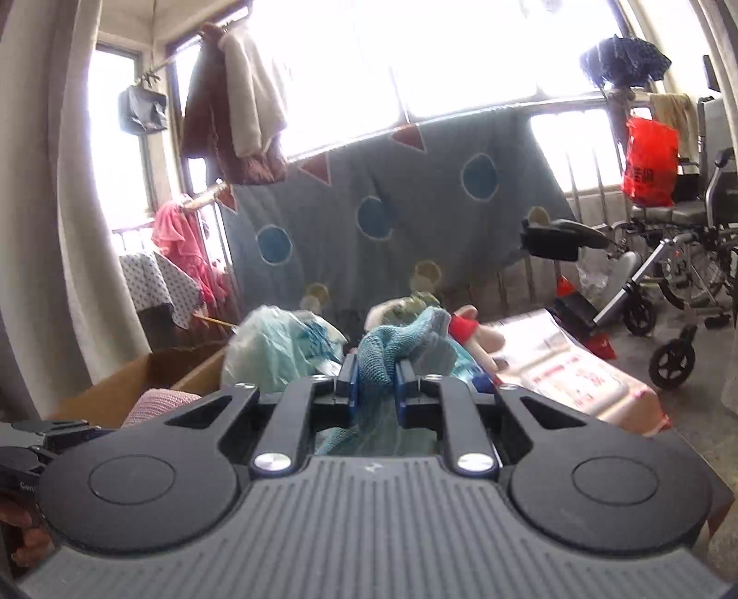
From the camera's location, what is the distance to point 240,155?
3.819 ft

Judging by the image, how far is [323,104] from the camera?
1.79m

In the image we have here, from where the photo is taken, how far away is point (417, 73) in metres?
1.66

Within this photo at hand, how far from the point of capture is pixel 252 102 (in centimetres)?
111.6

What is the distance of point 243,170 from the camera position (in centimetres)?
124.2

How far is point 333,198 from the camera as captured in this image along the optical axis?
1.68 meters

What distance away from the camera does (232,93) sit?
109.4 cm

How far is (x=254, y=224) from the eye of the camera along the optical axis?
5.946 feet

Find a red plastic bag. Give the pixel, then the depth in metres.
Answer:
[651, 161], 0.875 metres

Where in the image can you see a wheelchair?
(678,277)

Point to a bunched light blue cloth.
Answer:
(383, 355)

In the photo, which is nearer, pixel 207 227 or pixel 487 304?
pixel 487 304

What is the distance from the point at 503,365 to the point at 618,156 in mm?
1573

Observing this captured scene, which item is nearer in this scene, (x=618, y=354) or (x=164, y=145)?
(x=618, y=354)

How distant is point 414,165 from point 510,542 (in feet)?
5.42

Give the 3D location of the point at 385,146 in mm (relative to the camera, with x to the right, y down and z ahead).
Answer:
(60, -671, 1577)

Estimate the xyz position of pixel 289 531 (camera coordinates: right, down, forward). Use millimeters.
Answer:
(-13, 40, 44)

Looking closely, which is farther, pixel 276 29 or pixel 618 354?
pixel 276 29

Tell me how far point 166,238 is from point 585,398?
86.52 inches

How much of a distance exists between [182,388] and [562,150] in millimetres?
1774
